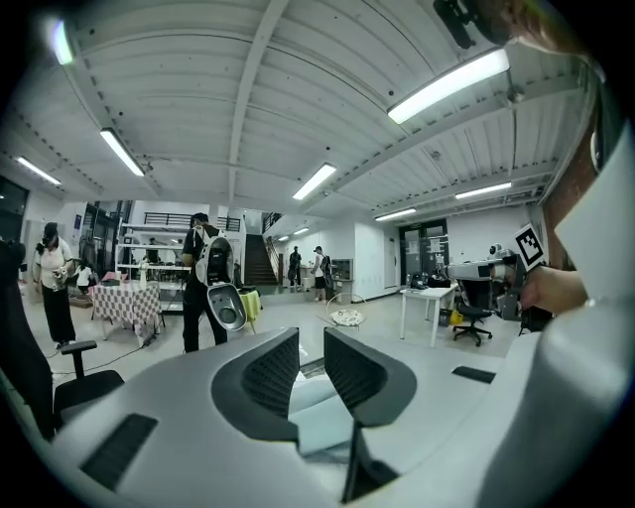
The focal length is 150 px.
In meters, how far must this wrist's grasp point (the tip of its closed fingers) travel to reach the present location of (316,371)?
0.727

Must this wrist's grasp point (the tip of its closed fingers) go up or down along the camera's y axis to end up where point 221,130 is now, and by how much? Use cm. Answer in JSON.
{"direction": "up", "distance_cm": 174.3}

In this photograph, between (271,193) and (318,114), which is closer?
(318,114)

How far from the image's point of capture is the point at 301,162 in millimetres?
2367

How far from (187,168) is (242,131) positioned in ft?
5.100

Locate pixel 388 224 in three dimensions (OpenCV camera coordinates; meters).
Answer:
(2.831, -1.112, 5.277)

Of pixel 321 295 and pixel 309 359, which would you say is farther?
pixel 321 295

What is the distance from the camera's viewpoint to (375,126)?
4.984 feet

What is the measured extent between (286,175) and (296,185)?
474mm

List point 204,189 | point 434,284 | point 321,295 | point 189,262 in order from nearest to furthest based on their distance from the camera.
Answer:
point 189,262 → point 434,284 → point 204,189 → point 321,295

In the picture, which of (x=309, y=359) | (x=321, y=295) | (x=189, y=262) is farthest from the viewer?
(x=321, y=295)

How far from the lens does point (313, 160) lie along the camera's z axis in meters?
2.313

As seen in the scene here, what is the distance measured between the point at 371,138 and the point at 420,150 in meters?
0.857

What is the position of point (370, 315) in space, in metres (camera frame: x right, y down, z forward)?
(1.298, 1.400, 3.160)

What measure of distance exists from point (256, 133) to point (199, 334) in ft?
10.370

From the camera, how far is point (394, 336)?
6.759ft

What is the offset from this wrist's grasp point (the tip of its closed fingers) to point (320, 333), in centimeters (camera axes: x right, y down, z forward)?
(11.3, 129.1, 222.3)

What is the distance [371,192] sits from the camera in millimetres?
3404

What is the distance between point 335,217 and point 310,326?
366.1 cm

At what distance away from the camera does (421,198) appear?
126.20 inches

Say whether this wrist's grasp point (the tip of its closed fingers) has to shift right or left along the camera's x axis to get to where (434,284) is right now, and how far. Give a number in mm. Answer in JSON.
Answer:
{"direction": "right", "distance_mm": 2132}

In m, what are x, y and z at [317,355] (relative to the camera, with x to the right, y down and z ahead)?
(0.054, 1.306, 1.699)

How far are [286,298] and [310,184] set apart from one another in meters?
3.157

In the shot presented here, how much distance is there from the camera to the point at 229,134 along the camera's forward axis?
160.5cm

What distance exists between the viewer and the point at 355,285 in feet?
13.779

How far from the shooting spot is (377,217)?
162.20 inches

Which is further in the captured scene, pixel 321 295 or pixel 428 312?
pixel 321 295
